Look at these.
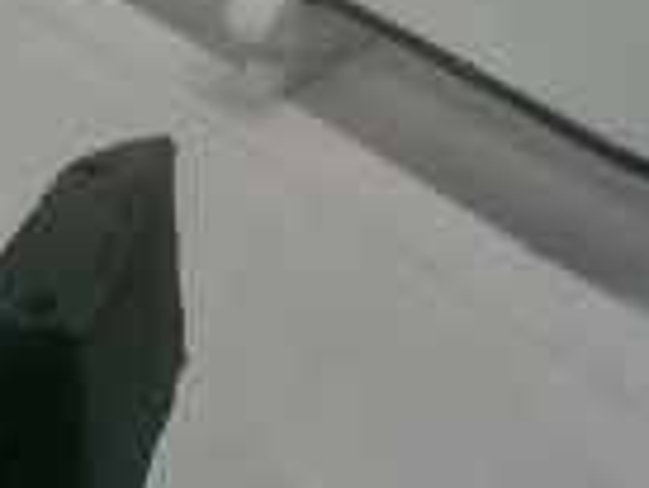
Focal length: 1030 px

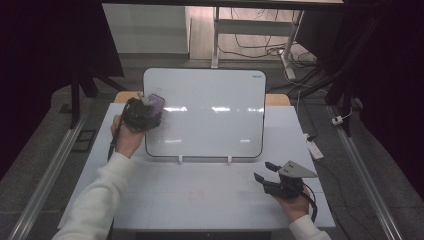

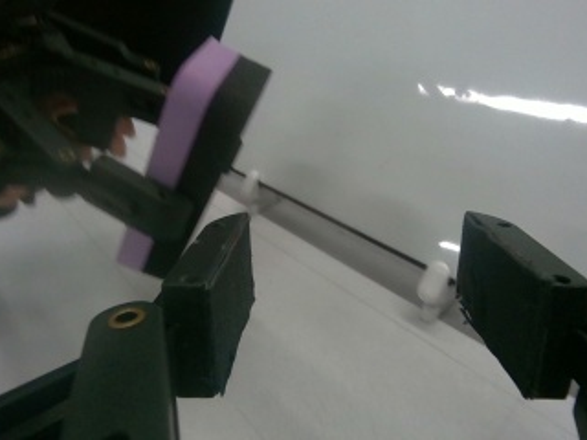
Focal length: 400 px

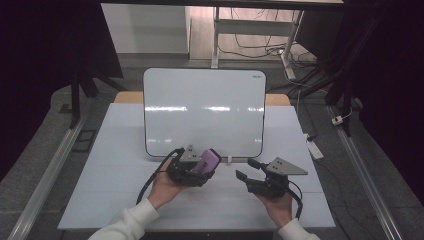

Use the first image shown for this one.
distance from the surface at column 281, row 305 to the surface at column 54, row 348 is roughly 12.2 cm
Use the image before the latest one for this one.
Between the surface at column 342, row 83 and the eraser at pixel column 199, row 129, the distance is 15.9 cm.
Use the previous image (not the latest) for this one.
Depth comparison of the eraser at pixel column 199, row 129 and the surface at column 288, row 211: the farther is the surface at column 288, row 211.
